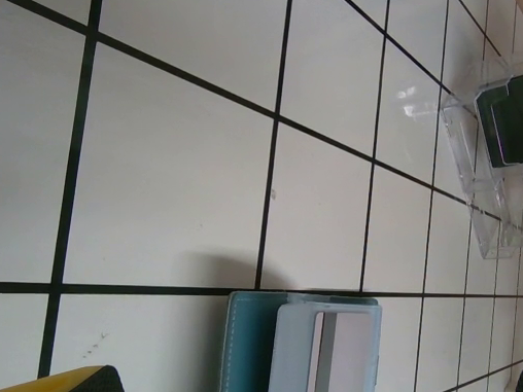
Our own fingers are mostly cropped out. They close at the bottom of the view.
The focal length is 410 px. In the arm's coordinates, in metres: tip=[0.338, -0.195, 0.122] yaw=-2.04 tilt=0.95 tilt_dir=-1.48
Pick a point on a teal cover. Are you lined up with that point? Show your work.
Teal cover: at (248, 390)
Where the gripper would land if lowered vertically: (109, 317)
Error right in the image: about 0.057 m
Error up in the image: about -0.043 m
Image right, in the arm's axes = (cos(yaw), sin(yaw)) = (cos(-2.04), sin(-2.04)) = (-0.452, -0.892)
Image up, in the arm's axes = (-sin(yaw), cos(yaw)) = (0.892, -0.452)
Move = error right * image right + error up * image up = 0.057 * (-0.452, -0.892) + (-0.043) * (0.892, -0.452) = (-0.064, -0.031) m
Goal = tip + move = (0.338, -0.195) + (-0.064, -0.031) = (0.274, -0.226) m
Distance to move = sqrt((-0.064)^2 + (-0.031)^2) = 0.071 m
Lined up (within 0.02 m)? 0.071 >= 0.02, so no
